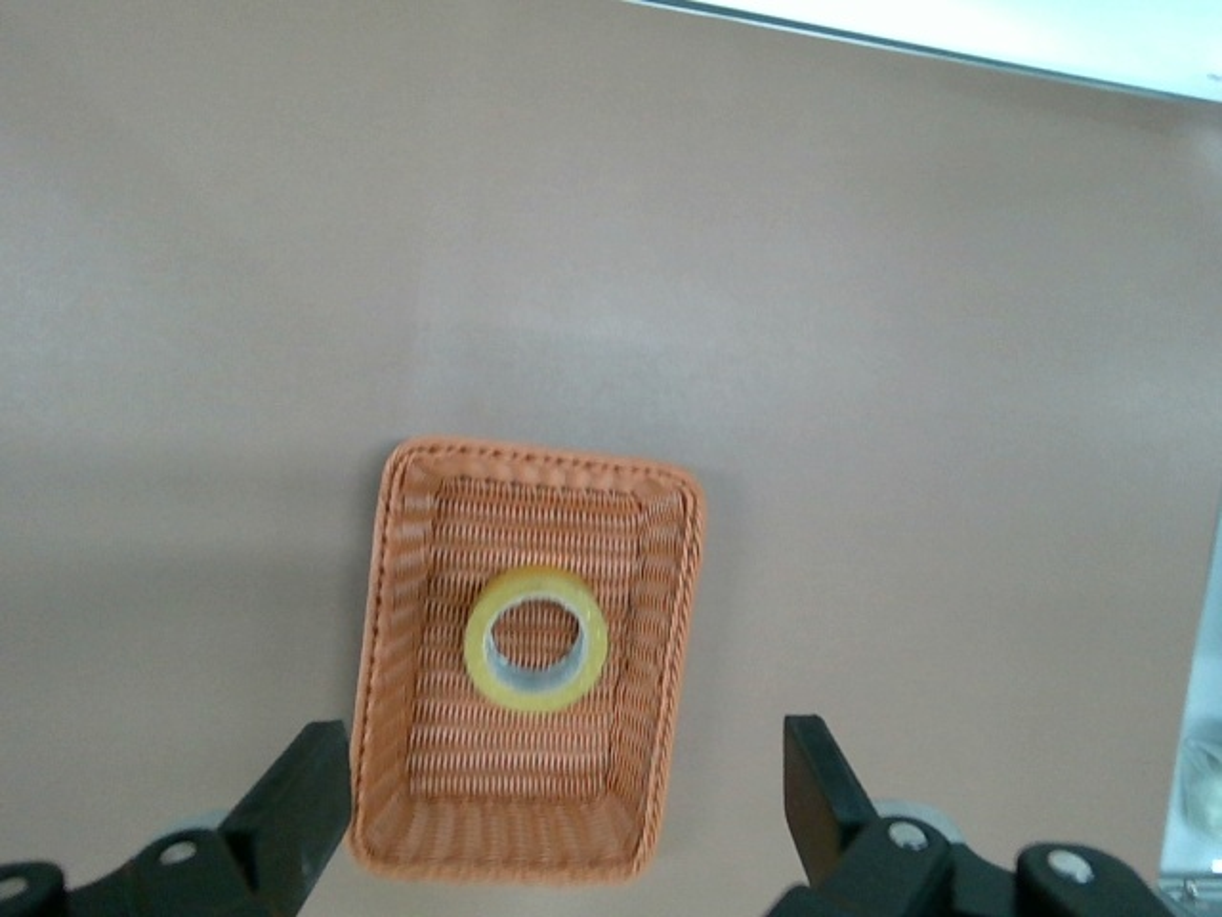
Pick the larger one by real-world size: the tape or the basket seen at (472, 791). basket
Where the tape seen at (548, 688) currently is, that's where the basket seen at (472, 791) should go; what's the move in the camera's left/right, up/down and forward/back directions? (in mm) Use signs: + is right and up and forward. (68, 99, -36)
